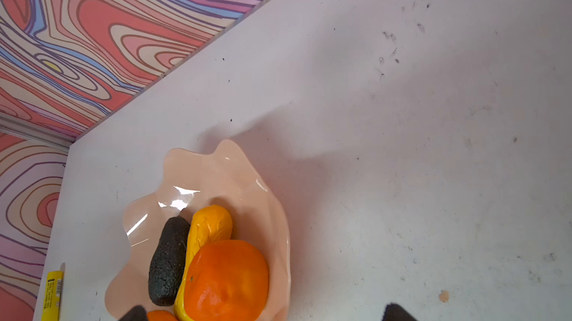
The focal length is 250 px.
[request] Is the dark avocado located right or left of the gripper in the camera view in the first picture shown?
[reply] left
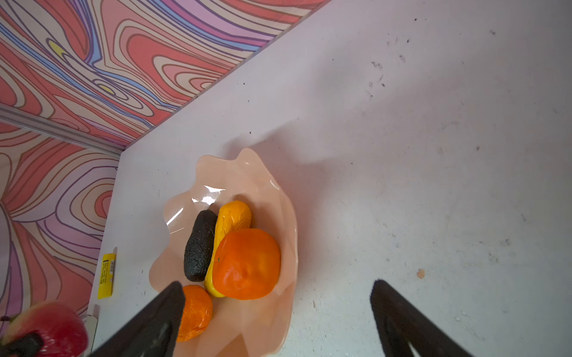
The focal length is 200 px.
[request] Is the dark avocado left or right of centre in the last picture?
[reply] left
